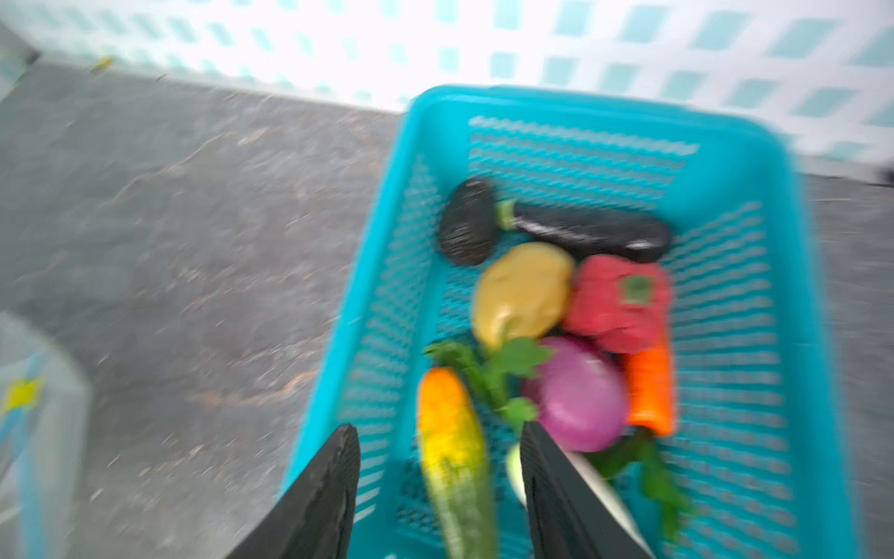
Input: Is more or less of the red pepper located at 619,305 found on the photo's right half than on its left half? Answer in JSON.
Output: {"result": "more"}
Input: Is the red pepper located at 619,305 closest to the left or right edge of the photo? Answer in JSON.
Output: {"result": "right"}
